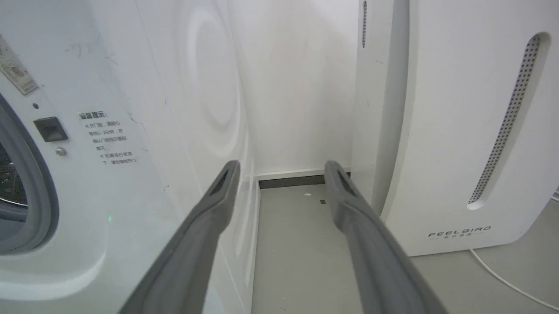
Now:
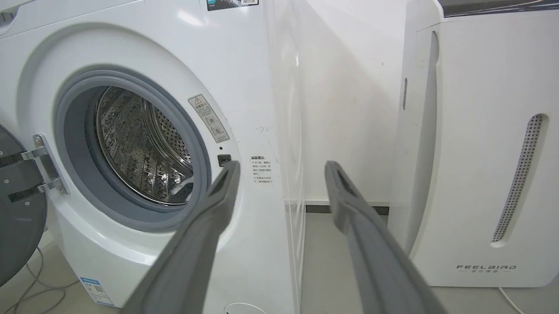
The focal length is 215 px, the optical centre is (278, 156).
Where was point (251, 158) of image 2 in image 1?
[81, 117]
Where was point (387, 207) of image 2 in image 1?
[349, 173]
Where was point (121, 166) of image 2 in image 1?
out of view
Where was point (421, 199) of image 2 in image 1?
[388, 161]
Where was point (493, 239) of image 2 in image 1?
[470, 200]
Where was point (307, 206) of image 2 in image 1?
[261, 182]
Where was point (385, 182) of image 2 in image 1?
[346, 145]
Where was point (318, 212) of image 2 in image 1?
[273, 187]
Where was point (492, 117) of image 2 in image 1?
[483, 40]
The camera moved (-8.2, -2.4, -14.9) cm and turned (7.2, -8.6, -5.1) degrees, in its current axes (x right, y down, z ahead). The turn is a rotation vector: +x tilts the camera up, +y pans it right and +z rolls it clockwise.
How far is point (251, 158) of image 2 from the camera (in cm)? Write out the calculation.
Same point in image 1: (81, 117)
Lens distortion: too large to triangulate
Depth ≈ 33.4 cm
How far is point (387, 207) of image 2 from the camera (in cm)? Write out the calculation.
Same point in image 1: (349, 173)
Lens distortion: small
Without the rotation = (349, 173) rotated by (-7.2, 8.6, 5.1) degrees = (386, 211)
Disparity in y = 211 − 207 = 4 px, too small to triangulate
Depth ≈ 88.9 cm
